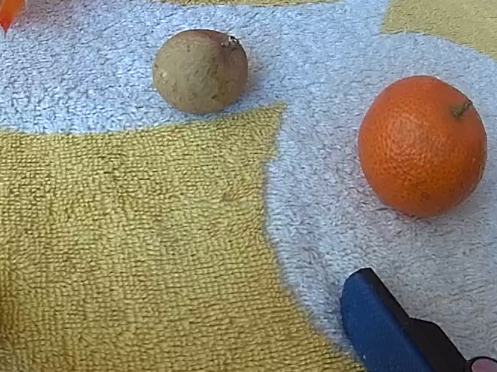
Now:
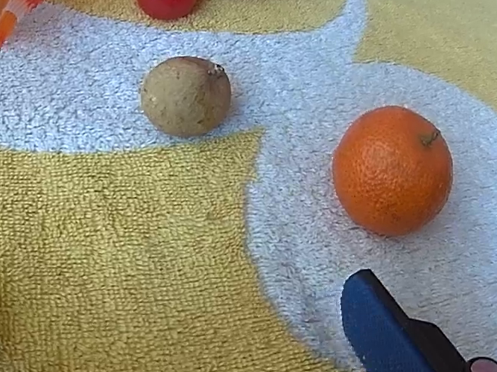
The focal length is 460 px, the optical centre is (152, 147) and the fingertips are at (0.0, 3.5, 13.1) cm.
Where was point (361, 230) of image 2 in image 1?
[389, 210]
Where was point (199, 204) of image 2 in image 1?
[215, 185]
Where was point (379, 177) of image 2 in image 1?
[407, 152]
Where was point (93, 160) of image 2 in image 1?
[104, 140]
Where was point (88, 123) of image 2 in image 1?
[99, 103]
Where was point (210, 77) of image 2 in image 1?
[223, 50]
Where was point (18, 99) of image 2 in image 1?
[27, 81]
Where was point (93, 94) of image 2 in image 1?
[105, 72]
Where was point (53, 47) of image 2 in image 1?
[65, 27]
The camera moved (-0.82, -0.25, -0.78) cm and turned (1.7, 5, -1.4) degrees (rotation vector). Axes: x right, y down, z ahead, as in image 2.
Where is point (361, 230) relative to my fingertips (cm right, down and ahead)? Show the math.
In image 1: (389, 210)
Lens distortion: too large to triangulate
Depth: about 13.7 cm
Right of the camera: about 6.8 cm
Down from the camera: about 2.7 cm
Offset = (right, down, depth) - fingertips = (6.8, 2.7, 13.7) - (0.0, 3.5, 13.1) = (6.8, -0.8, 0.6) cm
Between the fingers? no
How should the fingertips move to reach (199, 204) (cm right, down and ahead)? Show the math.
In image 1: (215, 185)
Lens distortion: small
Without the rotation = (215, 185) rotated by (-1.7, -5, 1.4) degrees = (174, 199)
Disparity in x = 174 - 199 = -25 px
Pixels from centre = 174 - 152 = 22 px
Depth = (focal length * move right - pixels from centre * move ahead) / disparity = (460 * (-0.82) - 22 * (-0.78)) / (-25) = (-377.2 - (-17.16)) / (-25) = -360.04 / (-25) = 14.4 cm
Right of the camera = (x - centre x) * depth / focal length = (199 - 152) * 14.4 / 460 = 1.5 cm
Down from the camera = (y - centre y) * depth / focal length = (204 - 147) * 14.4 / 460 = 1.8 cm
Offset = (right, down, depth) - fingertips = (1.5, 1.8, 14.4) - (0.0, 3.5, 13.1) = (1.5, -1.7, 1.3) cm
Between the fingers? no
